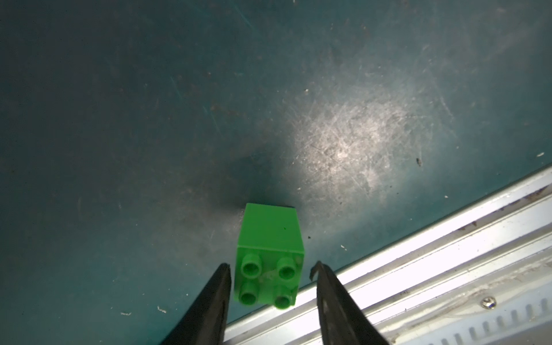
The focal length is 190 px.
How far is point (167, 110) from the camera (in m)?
0.102
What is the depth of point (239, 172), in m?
0.113
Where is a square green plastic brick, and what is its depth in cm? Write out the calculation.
Position in the image: (271, 250)
Endpoints: (236, 252), (303, 260)
Apparent span = √((303 − 236)² + (260 − 252)²) = 67 px
Physical span ≈ 2.9 cm
Depth = focal length × physical span / apparent span = 190 × 2.9 / 67 = 8.2 cm
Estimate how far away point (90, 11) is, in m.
0.089
